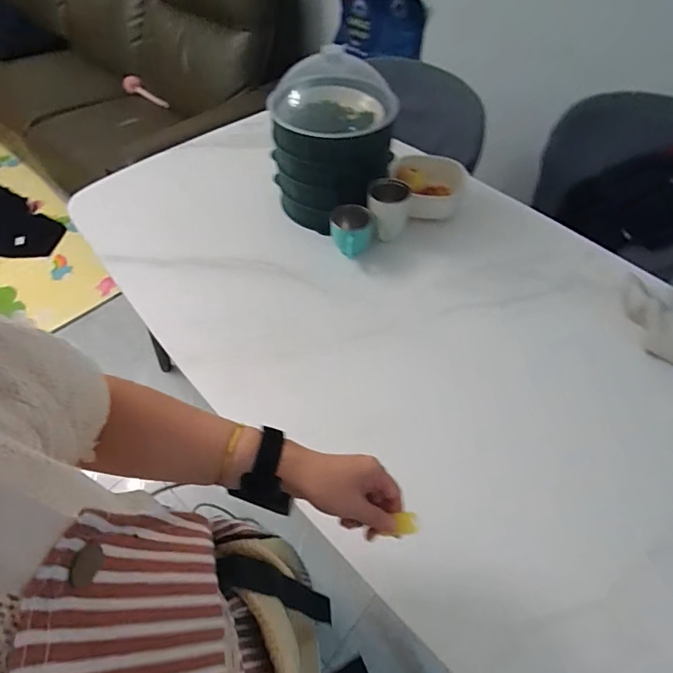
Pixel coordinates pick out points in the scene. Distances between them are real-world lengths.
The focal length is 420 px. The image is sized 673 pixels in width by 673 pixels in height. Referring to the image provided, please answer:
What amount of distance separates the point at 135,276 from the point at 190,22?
1.156 meters

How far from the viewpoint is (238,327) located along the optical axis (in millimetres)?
786

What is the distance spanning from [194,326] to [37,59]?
1.765 metres

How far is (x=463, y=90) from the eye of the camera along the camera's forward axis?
2.927 ft

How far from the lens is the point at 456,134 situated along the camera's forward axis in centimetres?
100.2

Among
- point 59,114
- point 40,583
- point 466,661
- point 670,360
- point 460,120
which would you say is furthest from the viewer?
point 59,114

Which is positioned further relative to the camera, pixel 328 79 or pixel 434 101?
pixel 434 101

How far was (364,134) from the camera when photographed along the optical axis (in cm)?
70.0

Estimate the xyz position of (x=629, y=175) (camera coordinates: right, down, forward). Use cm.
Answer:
(68.9, -38.0, 98.1)

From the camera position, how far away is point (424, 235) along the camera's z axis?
83.8 cm

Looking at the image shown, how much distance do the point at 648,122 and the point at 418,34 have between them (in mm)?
726

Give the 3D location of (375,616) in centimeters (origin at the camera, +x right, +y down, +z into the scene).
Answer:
(10.0, 71.8, 106.6)

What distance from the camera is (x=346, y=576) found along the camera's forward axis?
3.572 ft

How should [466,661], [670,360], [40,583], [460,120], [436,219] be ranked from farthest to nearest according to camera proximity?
[460,120]
[436,219]
[670,360]
[466,661]
[40,583]

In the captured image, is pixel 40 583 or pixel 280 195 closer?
pixel 40 583

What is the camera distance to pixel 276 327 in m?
0.771

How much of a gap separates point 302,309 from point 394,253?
218 millimetres

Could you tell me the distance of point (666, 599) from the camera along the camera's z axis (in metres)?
0.483

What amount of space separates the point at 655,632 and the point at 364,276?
633mm

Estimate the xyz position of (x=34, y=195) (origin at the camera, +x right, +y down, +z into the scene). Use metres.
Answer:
(-1.438, -0.672, 1.984)

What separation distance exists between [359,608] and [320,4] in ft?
6.156

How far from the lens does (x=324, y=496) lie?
381 millimetres

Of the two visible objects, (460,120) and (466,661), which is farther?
(460,120)
